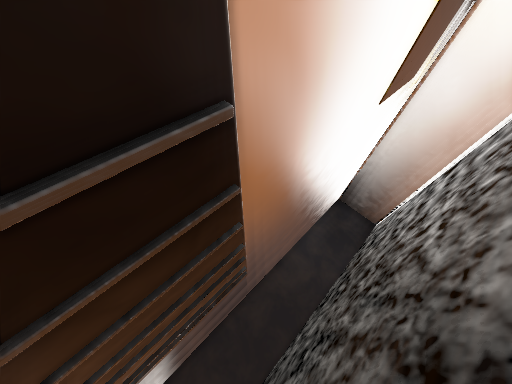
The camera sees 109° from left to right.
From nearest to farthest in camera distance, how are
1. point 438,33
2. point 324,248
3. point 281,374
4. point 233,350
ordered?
point 438,33 < point 281,374 < point 233,350 < point 324,248

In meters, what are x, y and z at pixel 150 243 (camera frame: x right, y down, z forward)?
(-0.080, 0.039, 0.138)

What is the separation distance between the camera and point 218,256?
26.3 centimetres

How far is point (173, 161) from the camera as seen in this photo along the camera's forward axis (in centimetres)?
11.0

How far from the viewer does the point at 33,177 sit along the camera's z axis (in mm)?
69

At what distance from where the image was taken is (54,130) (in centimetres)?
6.6

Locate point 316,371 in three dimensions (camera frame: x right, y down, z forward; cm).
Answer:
(15.2, 45.0, 45.7)

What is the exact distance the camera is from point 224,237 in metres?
0.225

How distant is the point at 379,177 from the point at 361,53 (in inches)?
38.67

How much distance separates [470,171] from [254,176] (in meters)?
0.736

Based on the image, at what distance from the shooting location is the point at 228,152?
0.140 metres

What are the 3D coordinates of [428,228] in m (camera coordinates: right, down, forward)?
(0.486, 0.103, 0.513)

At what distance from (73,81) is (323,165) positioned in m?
0.433

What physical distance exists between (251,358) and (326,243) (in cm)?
70.5

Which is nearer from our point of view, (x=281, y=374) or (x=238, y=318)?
(x=281, y=374)

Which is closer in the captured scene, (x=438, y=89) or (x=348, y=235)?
(x=438, y=89)

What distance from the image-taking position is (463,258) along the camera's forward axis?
0.313m

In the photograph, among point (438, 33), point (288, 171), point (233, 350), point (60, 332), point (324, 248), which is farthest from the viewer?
point (324, 248)

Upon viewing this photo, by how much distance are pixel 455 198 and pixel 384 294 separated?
33.9 centimetres

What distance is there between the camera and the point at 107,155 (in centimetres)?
7.9

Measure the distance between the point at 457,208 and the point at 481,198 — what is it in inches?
2.53

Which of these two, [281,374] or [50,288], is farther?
[281,374]

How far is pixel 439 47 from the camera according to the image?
55.3 centimetres
